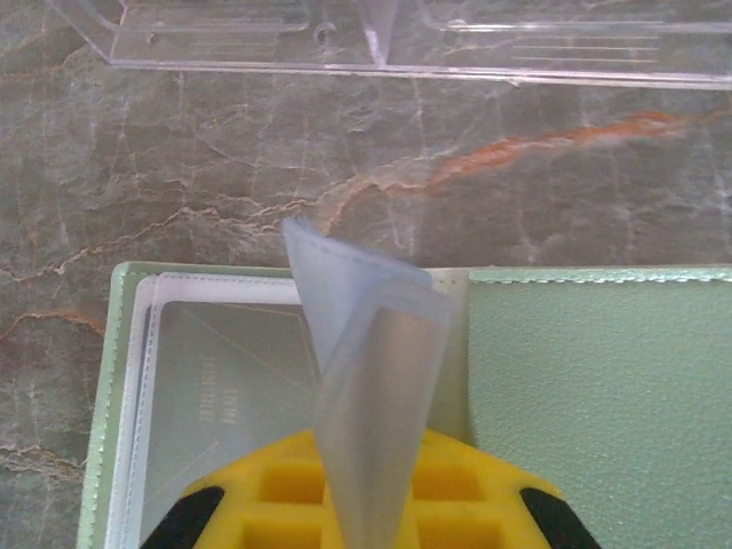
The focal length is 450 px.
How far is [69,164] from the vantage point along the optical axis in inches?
5.91

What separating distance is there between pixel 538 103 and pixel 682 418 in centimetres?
7.5

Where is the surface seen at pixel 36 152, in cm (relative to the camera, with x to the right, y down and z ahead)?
(-11.8, -4.2, 15.6)

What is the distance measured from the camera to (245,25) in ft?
0.45

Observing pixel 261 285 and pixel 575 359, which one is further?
pixel 261 285

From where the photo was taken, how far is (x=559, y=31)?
0.11 m

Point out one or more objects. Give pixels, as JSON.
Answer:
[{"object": "pocket leaf", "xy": [355, 332]}]

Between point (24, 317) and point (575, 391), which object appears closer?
point (575, 391)

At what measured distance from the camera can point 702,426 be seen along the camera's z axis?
0.279 ft

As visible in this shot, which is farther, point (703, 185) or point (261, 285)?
point (261, 285)

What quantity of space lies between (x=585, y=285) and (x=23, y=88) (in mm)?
200

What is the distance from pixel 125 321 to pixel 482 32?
0.13 m

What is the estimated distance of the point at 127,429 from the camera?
12.5 cm

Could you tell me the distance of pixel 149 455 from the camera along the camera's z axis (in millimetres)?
121

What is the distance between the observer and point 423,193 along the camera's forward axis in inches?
4.39

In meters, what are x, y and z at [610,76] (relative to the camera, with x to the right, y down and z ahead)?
(0.056, -0.045, 0.103)

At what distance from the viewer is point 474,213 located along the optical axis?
0.351 feet

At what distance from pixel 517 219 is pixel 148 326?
105 millimetres
